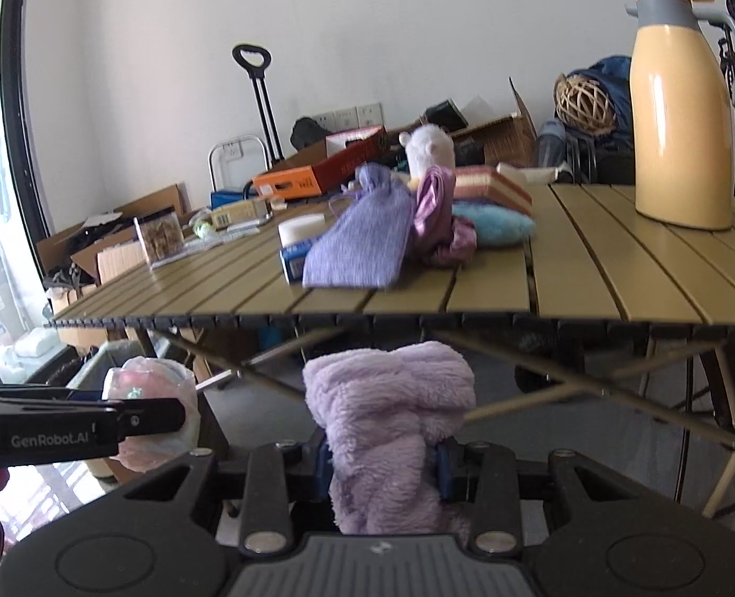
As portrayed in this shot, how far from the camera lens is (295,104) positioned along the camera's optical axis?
4.360 ft

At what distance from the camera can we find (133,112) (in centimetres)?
154.8

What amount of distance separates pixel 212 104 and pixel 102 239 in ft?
2.445

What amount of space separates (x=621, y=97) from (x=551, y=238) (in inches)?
32.94

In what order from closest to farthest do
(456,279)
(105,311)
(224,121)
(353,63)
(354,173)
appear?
(456,279), (105,311), (354,173), (353,63), (224,121)

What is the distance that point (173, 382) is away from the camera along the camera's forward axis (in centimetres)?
20.0

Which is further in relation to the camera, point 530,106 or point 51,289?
point 51,289

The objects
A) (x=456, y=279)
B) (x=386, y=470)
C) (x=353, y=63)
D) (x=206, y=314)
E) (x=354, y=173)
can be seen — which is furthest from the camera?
(x=353, y=63)

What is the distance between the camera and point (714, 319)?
0.578 ft

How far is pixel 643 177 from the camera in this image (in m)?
0.382

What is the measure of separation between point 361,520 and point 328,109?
1.427 meters

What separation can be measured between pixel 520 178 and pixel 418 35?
40.12 inches

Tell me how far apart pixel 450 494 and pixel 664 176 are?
457mm

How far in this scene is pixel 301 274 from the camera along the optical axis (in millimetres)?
358

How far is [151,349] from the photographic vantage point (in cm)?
53.8

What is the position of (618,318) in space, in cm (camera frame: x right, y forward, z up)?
(15.1, 20.2, -0.9)

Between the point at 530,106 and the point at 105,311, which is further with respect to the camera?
the point at 530,106

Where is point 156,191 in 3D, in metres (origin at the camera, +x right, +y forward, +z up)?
(-1.016, 1.656, 0.534)

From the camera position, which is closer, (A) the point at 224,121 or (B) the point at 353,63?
(B) the point at 353,63

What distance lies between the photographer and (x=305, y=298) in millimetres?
316

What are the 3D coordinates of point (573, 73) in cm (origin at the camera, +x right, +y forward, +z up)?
(60.0, 91.6, 69.5)

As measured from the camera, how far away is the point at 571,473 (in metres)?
0.071

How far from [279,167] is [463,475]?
107.8 cm
